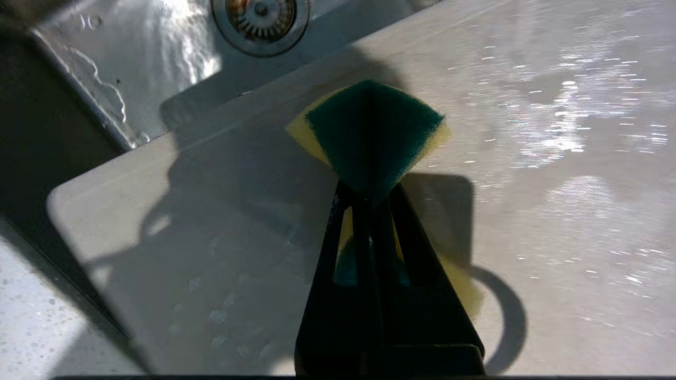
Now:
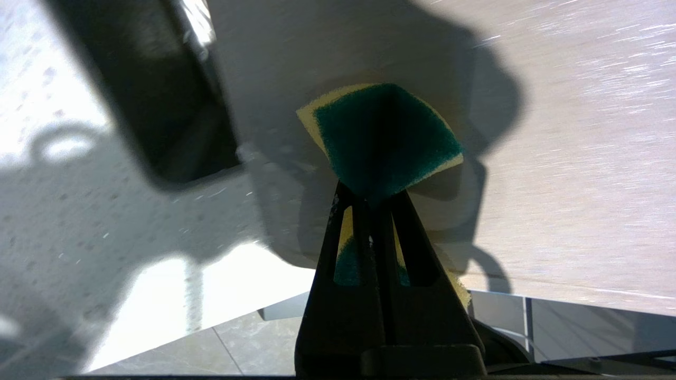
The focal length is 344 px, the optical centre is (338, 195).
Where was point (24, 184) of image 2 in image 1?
out of view
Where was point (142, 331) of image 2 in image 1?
out of view
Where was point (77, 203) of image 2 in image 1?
out of view
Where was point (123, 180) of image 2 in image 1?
out of view
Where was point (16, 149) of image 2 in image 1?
out of view
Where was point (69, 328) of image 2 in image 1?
out of view
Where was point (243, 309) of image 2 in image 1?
out of view
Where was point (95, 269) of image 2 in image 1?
out of view
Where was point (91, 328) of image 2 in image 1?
out of view
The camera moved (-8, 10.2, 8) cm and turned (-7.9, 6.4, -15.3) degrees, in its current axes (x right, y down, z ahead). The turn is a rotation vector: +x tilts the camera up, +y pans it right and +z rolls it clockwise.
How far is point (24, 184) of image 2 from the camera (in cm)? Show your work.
In image 1: out of view, so can't triangulate
Depth by eye ≈ 18.4 cm
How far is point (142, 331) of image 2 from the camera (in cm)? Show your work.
In image 1: out of view, so can't triangulate
Depth by eye ≈ 23.0 cm
